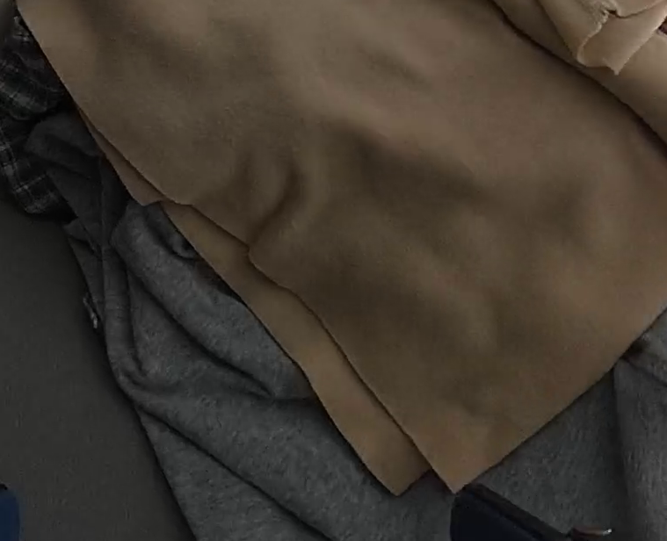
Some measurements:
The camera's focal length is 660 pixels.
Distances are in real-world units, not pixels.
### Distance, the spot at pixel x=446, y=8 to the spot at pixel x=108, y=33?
11.0 cm

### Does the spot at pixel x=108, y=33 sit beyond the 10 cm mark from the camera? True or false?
true

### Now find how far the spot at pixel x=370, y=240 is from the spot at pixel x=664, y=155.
10.2 cm

